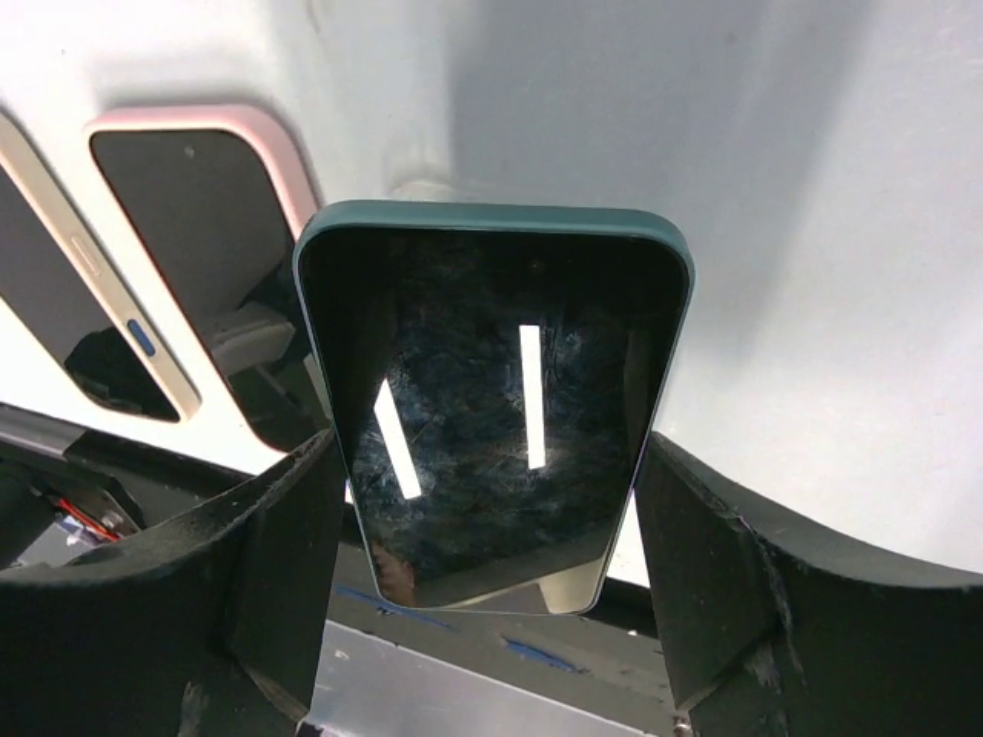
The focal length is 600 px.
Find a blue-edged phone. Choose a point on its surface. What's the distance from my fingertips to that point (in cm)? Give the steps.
Where the fingertips would meet: at (493, 440), depth ≈ 14.9 cm
Blue-edged phone: at (492, 353), depth ≈ 12.0 cm
Ahead = object depth - fingertip depth = 12.0 - 14.9 = -2.9 cm
Right of the fingertips ≈ 0.0 cm
Down from the fingertips ≈ -2.0 cm
Straight-line distance = √(ahead² + right² + down²) = √((-2.9)² + 0.0² + (-2.0)²) = 3.5 cm
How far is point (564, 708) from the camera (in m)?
0.387
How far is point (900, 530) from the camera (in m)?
0.186
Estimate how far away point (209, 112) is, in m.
0.163
